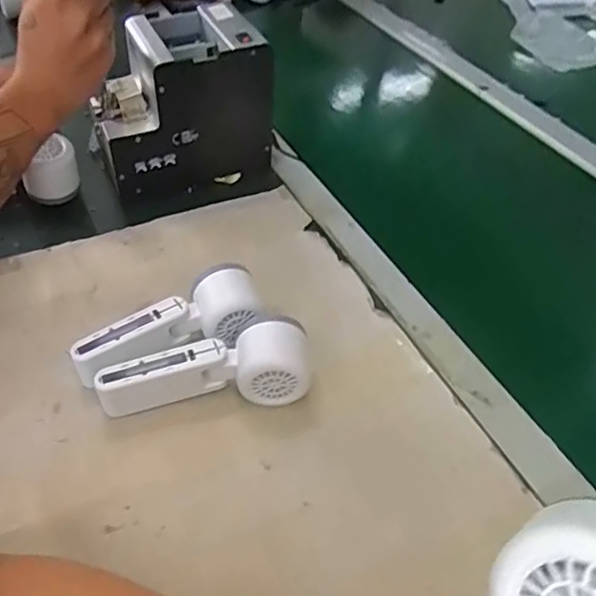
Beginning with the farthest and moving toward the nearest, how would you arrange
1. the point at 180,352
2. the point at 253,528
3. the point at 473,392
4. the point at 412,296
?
the point at 412,296, the point at 473,392, the point at 180,352, the point at 253,528

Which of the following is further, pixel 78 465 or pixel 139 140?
pixel 139 140

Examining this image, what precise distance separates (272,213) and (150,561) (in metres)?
0.386

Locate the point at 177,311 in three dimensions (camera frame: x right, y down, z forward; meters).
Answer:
(-0.102, 0.012, 0.489)

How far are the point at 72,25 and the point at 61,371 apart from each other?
1.000 feet

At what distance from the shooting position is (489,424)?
0.480 metres

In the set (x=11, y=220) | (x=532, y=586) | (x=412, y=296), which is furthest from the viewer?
(x=11, y=220)

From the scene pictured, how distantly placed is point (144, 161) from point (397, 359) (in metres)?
0.340

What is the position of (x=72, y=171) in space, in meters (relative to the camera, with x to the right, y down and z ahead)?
(-0.237, -0.132, 0.615)

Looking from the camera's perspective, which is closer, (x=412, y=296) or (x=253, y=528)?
(x=253, y=528)

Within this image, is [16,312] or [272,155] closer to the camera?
[16,312]

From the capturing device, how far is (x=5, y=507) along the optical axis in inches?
15.65

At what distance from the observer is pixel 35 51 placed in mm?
531

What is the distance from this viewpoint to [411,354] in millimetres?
518

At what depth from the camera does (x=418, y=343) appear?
1.755ft

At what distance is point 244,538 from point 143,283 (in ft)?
0.919

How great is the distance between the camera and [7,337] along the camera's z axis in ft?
1.672

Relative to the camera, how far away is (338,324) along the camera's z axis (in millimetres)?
534

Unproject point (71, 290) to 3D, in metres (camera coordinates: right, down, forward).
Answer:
(-0.219, -0.007, 0.556)

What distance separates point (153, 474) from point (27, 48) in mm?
392

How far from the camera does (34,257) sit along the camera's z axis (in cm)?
58.7

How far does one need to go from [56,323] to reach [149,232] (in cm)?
15.1

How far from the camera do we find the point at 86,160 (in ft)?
2.426
